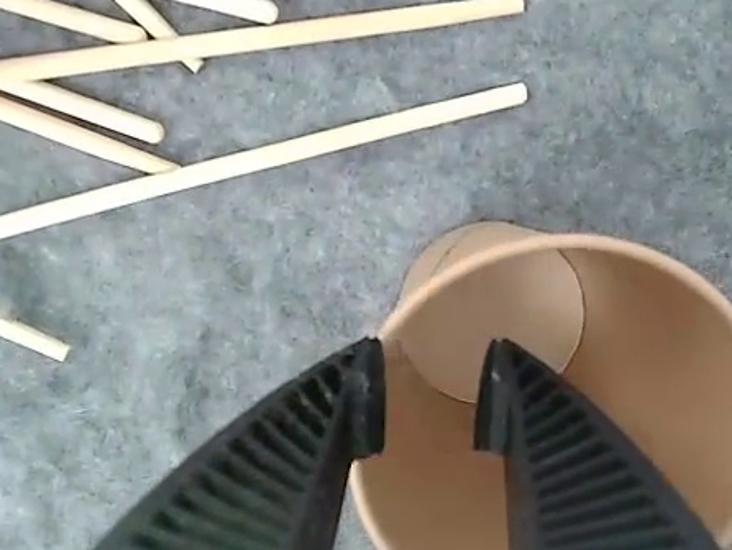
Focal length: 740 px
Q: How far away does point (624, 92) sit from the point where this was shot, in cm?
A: 19.6 cm
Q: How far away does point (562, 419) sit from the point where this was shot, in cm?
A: 10.9 cm
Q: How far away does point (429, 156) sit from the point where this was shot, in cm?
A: 20.0 cm
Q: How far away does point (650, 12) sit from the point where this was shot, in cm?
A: 19.0 cm
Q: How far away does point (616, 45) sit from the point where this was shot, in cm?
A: 19.2 cm
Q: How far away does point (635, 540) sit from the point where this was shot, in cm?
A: 8.5 cm
